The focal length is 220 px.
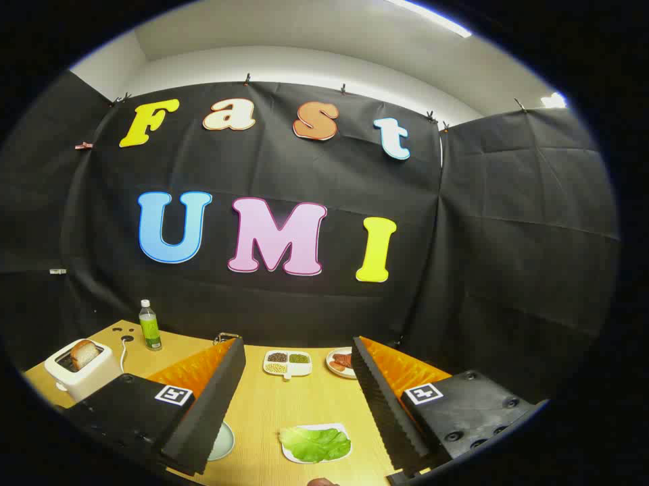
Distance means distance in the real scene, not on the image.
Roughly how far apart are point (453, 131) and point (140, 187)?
1.563 metres

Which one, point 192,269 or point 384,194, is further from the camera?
point 384,194

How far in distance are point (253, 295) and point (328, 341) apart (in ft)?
1.265

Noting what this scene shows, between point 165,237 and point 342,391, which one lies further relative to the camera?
point 165,237

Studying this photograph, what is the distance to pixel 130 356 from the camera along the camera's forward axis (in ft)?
1.371

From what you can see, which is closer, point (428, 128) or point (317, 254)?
point (317, 254)

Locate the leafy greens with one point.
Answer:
(315, 443)

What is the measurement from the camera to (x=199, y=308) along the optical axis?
2.455ft

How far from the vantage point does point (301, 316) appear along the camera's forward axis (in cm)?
83.1

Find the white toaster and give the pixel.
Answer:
(84, 376)

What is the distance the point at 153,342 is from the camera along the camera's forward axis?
512mm

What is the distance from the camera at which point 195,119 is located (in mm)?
737

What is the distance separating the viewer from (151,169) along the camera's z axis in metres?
0.702

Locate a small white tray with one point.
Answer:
(338,427)

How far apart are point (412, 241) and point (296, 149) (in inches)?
26.08

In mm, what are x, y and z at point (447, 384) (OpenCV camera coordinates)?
(54, 66, 63)

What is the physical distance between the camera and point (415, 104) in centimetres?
95.9

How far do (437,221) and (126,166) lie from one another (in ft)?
4.943

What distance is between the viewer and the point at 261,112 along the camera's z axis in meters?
0.790

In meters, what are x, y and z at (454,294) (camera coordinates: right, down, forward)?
(0.558, 0.241, 0.802)
